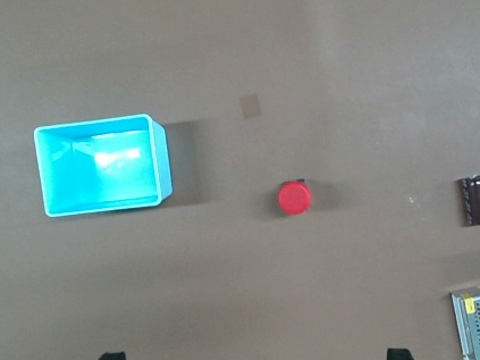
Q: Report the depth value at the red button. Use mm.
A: 513 millimeters from the camera.
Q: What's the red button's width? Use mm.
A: 38 millimeters wide.
